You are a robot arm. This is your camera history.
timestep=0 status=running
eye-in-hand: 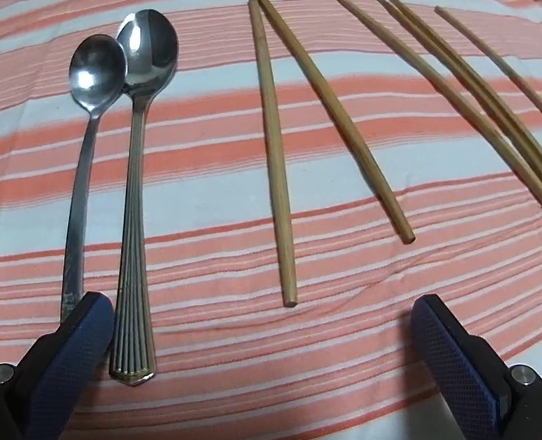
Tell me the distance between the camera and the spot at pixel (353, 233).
Around 5.4 inches.
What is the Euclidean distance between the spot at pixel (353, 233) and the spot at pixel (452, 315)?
Just about 2.1 inches.
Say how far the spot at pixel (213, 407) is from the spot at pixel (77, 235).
About 3.3 inches.
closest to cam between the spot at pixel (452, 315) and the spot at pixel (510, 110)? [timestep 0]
It looks like the spot at pixel (452, 315) is nearer.
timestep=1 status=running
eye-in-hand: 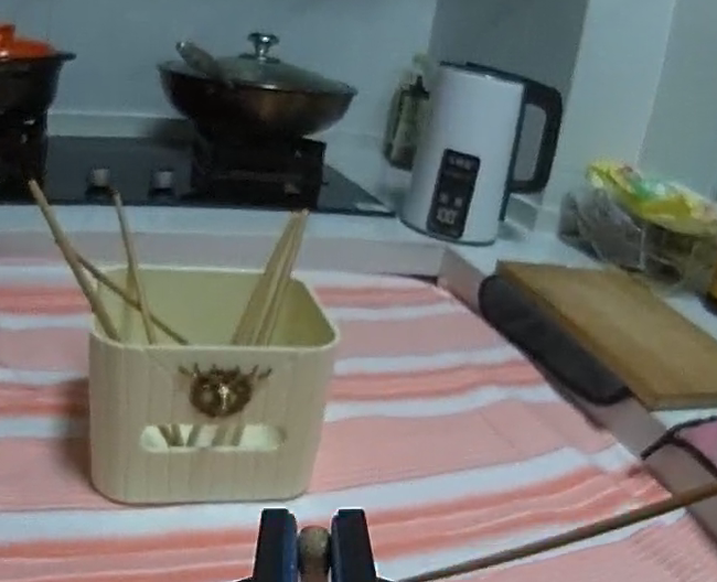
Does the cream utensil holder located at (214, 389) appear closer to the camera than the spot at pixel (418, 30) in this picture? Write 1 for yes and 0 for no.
1
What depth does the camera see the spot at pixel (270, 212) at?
35.7 inches or so.
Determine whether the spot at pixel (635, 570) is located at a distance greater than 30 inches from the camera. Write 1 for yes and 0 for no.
0
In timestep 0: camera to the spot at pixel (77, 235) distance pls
Depth: 5.1 inches.
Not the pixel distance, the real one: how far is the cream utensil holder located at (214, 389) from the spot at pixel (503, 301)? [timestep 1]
approx 18.0 inches
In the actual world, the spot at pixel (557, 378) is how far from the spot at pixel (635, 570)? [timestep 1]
10.2 inches or so.
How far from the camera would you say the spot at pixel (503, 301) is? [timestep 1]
It's about 30.9 inches away.
